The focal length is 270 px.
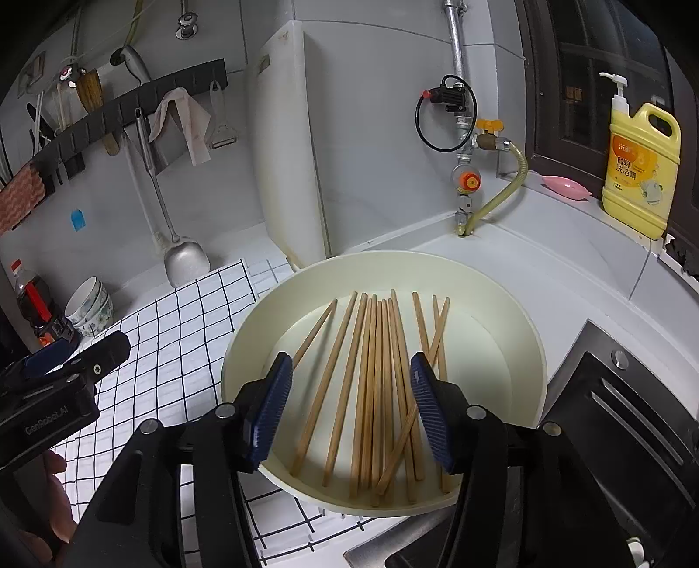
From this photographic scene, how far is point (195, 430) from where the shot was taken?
6.5 cm

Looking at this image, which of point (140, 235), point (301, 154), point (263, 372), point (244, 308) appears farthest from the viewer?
point (140, 235)

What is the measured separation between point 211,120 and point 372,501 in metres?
0.575

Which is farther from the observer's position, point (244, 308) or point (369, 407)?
point (244, 308)

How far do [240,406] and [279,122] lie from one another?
360mm

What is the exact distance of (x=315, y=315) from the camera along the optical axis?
0.331 meters

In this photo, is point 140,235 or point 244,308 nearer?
point 244,308

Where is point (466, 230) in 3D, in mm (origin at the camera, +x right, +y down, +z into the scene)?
(230, -135, 488)

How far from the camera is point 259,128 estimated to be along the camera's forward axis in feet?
1.216

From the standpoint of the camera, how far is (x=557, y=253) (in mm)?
359

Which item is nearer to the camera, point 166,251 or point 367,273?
point 367,273

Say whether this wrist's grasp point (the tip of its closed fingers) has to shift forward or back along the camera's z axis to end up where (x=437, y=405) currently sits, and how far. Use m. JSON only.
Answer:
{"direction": "back", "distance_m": 0.048}

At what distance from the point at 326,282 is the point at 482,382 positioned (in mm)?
214

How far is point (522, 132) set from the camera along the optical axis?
1.255ft

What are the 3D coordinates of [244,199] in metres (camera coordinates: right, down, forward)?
(-0.232, -0.214, 0.522)

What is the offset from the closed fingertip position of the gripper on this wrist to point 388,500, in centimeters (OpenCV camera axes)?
(2.6, 11.4, 2.7)

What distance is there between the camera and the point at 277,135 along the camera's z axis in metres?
0.322

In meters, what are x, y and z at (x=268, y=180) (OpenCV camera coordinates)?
(-0.146, -0.208, 0.428)

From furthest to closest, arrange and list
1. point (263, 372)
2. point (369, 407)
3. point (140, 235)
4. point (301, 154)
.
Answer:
point (140, 235)
point (301, 154)
point (263, 372)
point (369, 407)

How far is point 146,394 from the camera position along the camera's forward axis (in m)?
0.274

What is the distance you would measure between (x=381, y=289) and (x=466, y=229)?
26.6cm

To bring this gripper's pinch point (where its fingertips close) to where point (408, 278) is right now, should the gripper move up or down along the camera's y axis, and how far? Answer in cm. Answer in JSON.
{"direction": "up", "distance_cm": 6.1}

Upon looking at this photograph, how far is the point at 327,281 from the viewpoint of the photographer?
0.331m

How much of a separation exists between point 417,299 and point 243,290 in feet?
0.928

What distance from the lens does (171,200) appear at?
16.89 inches

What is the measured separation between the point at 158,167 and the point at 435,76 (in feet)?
1.664

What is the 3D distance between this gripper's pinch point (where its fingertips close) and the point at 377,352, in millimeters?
148
